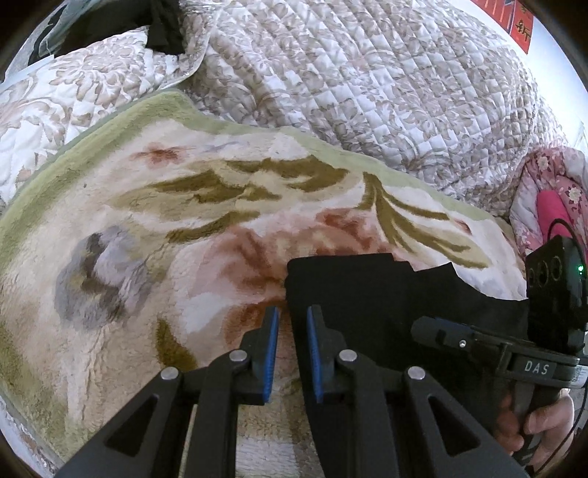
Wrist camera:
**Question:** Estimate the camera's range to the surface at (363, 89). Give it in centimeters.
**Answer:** Approximately 31.2 centimeters.

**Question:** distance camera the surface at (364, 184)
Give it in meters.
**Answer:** The depth is 0.299 meters.

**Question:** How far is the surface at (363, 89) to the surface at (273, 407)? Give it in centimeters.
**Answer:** Around 45.5 centimeters, point to point.

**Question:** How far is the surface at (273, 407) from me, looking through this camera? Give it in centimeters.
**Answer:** About 11.4 centimeters from the camera.

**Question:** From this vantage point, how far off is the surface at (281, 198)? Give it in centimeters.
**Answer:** The camera is 23.8 centimeters from the surface at (281, 198).

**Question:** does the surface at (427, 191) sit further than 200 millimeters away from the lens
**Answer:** yes

